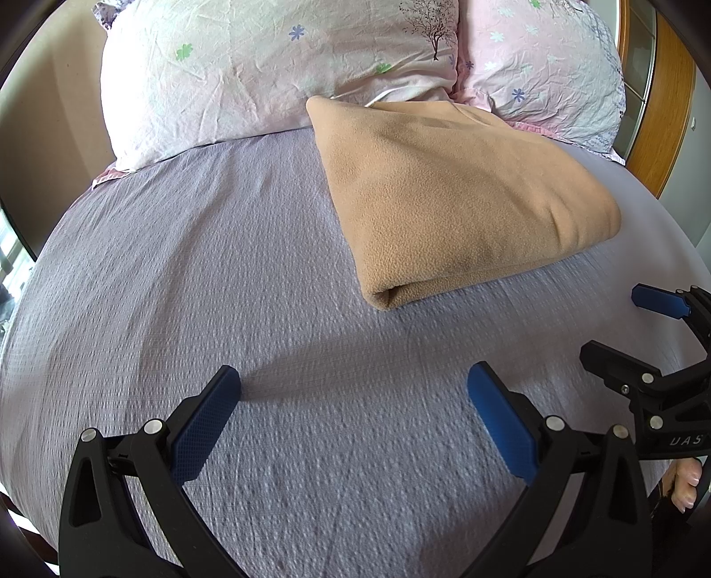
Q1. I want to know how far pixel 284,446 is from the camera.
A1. Pixel 284,446 has a depth from the camera of 9.4 cm.

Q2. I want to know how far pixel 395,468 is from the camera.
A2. Pixel 395,468 has a depth from the camera of 8.9 cm.

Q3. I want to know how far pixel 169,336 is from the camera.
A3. Pixel 169,336 has a depth from the camera of 12.5 cm.

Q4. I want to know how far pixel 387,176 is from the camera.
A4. Pixel 387,176 has a depth from the camera of 13.2 cm.

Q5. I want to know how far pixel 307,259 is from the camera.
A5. Pixel 307,259 has a depth from the camera of 15.4 cm.

